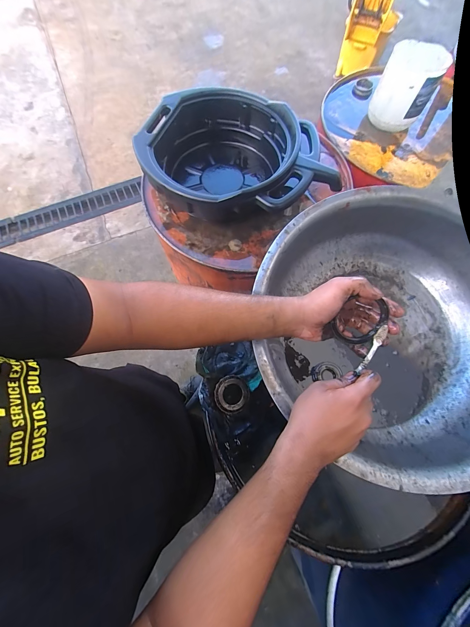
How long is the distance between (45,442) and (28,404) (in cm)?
3.0

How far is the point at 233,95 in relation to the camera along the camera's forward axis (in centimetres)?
68.9

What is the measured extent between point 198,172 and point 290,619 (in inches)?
69.32

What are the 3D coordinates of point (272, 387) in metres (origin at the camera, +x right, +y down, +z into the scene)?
(0.060, 0.117, 0.403)

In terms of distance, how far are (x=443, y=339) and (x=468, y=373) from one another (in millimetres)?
81

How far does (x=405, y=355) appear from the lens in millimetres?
556

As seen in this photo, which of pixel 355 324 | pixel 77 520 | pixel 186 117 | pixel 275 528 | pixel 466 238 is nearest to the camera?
pixel 77 520

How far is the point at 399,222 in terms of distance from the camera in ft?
1.77

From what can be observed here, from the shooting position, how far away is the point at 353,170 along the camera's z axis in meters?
0.76

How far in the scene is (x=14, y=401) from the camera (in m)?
0.17

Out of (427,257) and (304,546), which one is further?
(427,257)

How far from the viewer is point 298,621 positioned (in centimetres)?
112.3

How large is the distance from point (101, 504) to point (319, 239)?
21.59 inches

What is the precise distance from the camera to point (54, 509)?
0.17m

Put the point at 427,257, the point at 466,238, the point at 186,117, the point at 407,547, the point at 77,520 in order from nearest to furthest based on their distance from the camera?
the point at 77,520 → the point at 407,547 → the point at 466,238 → the point at 427,257 → the point at 186,117

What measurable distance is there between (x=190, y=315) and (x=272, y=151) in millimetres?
653

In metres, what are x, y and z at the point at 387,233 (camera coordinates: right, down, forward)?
(0.341, -0.179, 0.568)

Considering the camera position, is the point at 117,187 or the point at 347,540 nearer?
the point at 347,540

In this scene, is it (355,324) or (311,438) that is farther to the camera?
(355,324)

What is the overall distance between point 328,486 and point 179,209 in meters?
0.72

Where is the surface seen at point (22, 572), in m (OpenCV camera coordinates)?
(-0.121, 0.147, 0.144)

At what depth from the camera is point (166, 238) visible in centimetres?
64.0

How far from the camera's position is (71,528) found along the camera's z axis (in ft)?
0.59
